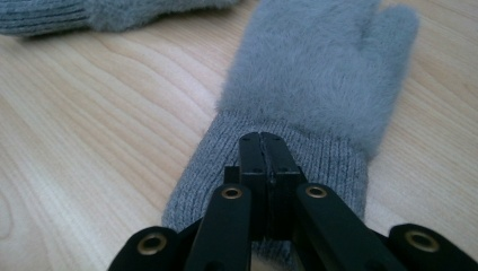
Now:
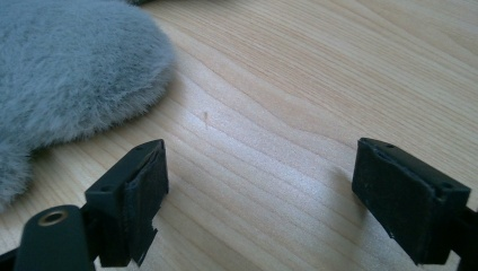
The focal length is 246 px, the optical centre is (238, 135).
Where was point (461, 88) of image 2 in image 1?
[421, 112]
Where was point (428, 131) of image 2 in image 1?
[387, 150]
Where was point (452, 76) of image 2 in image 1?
[415, 100]
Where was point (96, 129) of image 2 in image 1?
moved
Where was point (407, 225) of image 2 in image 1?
on the gripper
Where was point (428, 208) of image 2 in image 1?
on the gripper
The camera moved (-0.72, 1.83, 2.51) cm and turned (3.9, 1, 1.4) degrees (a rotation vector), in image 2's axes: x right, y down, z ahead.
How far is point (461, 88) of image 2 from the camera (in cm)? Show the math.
In image 1: (421, 112)
Lens distortion: small
With the camera's turn undone = (421, 112) rotated by (-3.9, -1, -1.4) degrees = (413, 125)
Shift in x = 413 − 461 = -48 px
Pixels from centre = 413 − 238 = 175 px
Depth = (focal length × move right − pixels from centre × move ahead) / shift = (246 × (-0.72) − 175 × 2.51) / (-48) = (-177.12 − 439.25) / (-48) = -616.37 / (-48) = 12.8 cm
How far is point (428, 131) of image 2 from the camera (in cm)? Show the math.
In image 1: (387, 150)
Lens distortion: small
With the camera's turn undone = (387, 150) rotated by (-3.9, -1, -1.4) degrees = (383, 163)
Shift in x = 383 − 428 = -45 px
Pixels from centre = 383 − 238 = 145 px
Depth = (focal length × move right − pixels from centre × move ahead) / shift = (246 × (-0.72) − 145 × 2.51) / (-45) = (-177.12 − 363.95) / (-45) = -541.07 / (-45) = 12.0 cm
